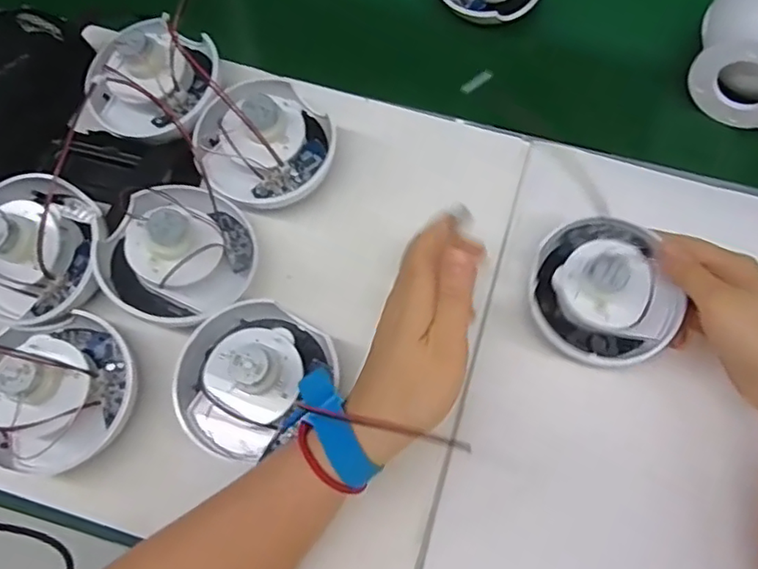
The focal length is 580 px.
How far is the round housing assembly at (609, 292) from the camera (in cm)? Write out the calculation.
Endpoints: (528, 301), (688, 301)
Actual size ≈ 11.4 cm
Size in pixels = 688 - 528 = 160 px
Distance = focal length × actual size / size in pixels = 580 × 11.4 / 160 = 41.3 cm
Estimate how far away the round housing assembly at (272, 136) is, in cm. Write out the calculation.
Endpoints: (193, 144), (335, 144)
Actual size ≈ 11.1 cm
Size in pixels = 335 - 193 = 142 px
Distance = focal length × actual size / size in pixels = 580 × 11.1 / 142 = 45.3 cm
